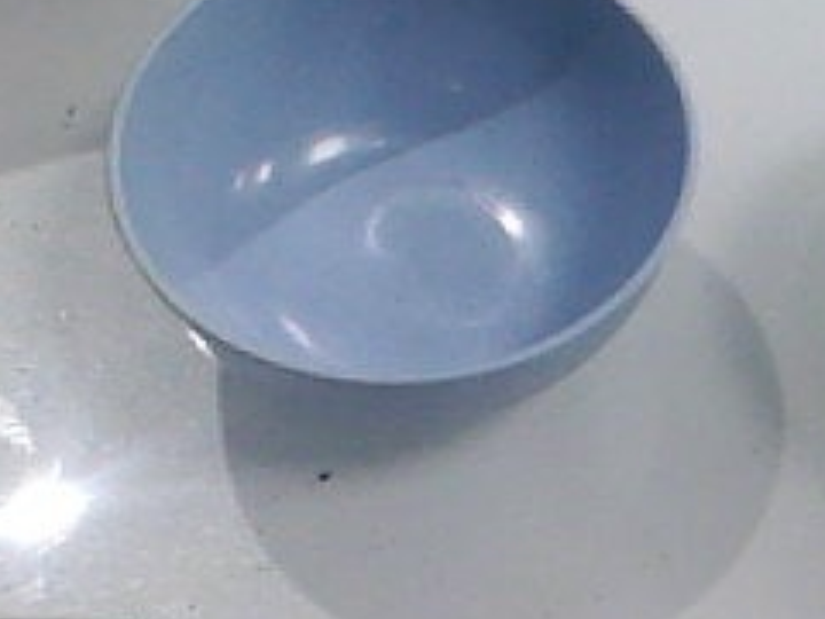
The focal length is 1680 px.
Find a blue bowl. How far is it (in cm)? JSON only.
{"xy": [403, 149], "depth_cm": 44.0}
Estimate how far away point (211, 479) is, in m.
0.40
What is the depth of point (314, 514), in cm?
39.4
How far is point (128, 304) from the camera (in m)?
0.43
